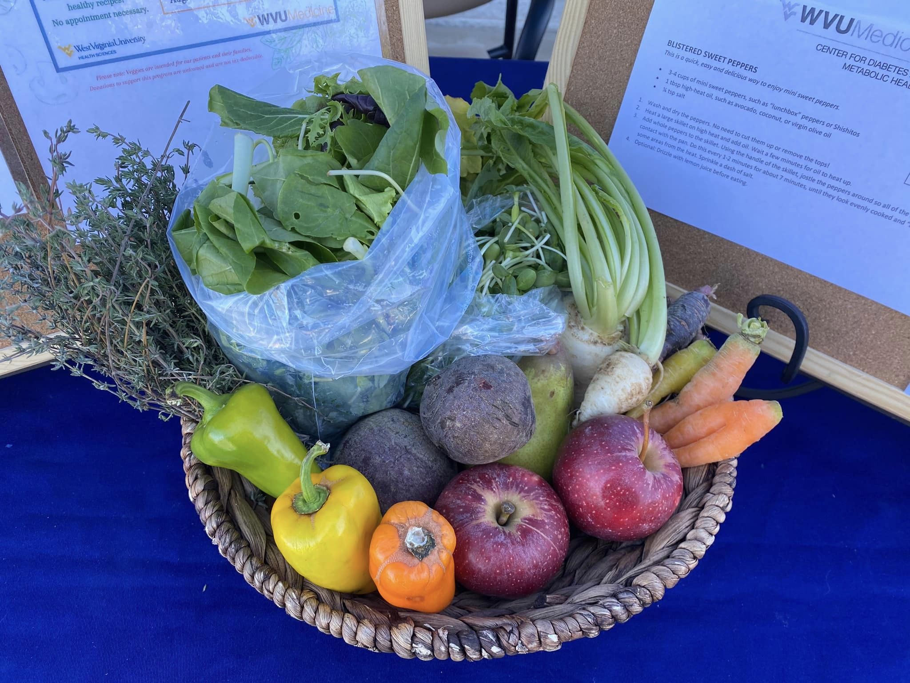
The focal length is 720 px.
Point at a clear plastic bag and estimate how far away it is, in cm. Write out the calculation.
Pixel: (349, 292)
Endpoints: (299, 429), (417, 71)
Apparent span = √((417 - 299)² + (429 - 71)²) = 377 px
Real span ≈ 22.9 cm
Depth = focal length · real span / apparent span = 720 · 22.9 / 377 = 43.7 cm
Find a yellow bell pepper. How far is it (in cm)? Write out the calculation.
Pixel: (328, 524)
Endpoints: (313, 446), (342, 592)
Apparent span = √((342 - 313)² + (592 - 446)²) = 149 px
Real span ≈ 8.1 cm
Depth = focal length · real span / apparent span = 720 · 8.1 / 149 = 39.1 cm
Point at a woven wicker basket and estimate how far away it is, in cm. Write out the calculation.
Pixel: (471, 616)
Endpoints: (221, 552), (685, 575)
Apparent span = √((685 - 221)² + (575 - 552)²) = 465 px
Real span ≈ 26.5 cm
Depth = focal length · real span / apparent span = 720 · 26.5 / 465 = 41.0 cm
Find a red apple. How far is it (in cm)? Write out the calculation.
Pixel: (504, 529)
Endpoints: (475, 467), (533, 591)
Apparent span = √((533 - 475)² + (591 - 467)²) = 137 px
Real span ≈ 8.0 cm
Depth = focal length · real span / apparent span = 720 · 8.0 / 137 = 42.0 cm
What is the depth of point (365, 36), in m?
0.580
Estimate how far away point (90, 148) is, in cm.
51.0
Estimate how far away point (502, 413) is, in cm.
43.7
